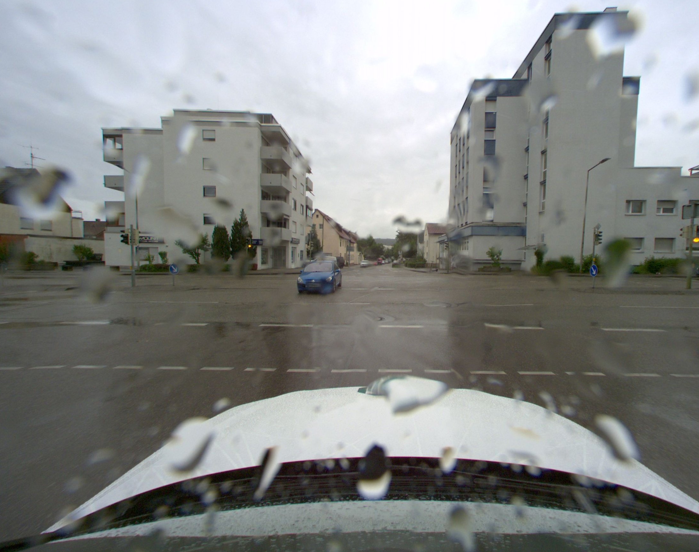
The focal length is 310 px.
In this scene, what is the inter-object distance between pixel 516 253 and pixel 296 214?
86.0 ft

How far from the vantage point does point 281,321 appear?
906 centimetres

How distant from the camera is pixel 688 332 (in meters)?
6.57

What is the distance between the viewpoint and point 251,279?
2223 cm

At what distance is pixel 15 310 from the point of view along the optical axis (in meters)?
11.9

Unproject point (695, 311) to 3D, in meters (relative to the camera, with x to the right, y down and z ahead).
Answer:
(11.10, 1.14, 8.91)

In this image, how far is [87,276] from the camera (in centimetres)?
2645

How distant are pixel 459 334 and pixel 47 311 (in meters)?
13.8

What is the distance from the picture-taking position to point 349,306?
36.7 ft

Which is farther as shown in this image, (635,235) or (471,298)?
(635,235)

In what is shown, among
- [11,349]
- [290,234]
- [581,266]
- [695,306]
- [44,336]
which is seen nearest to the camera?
[11,349]

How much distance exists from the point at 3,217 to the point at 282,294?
125 ft

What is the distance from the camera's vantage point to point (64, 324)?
9403mm

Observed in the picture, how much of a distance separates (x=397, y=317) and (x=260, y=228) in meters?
26.6

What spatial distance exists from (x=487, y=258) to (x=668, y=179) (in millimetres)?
16248

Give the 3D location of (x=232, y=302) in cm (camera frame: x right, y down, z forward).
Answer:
(-445, 100, 1245)

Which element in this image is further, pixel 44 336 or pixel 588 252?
pixel 588 252

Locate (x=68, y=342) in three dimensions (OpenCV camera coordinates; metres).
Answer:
(-6.05, 1.41, 7.36)

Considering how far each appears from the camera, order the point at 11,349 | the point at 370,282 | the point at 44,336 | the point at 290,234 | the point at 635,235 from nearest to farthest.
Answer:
1. the point at 11,349
2. the point at 44,336
3. the point at 370,282
4. the point at 635,235
5. the point at 290,234

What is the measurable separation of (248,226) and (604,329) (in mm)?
29731

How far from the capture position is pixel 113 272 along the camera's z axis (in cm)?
2836

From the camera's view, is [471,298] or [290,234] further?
[290,234]

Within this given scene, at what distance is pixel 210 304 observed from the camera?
12.2 meters
